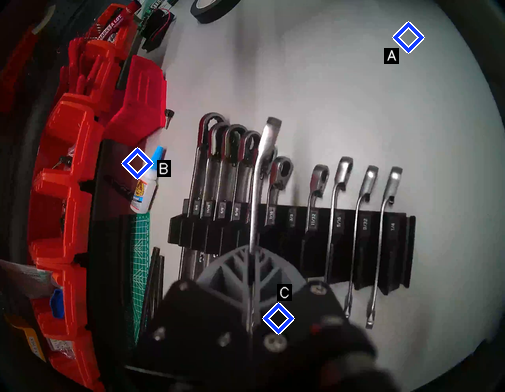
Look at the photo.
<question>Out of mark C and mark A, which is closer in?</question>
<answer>mark C</answer>
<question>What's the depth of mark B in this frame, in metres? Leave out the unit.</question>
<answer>0.340</answer>
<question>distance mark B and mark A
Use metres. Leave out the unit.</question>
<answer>0.433</answer>
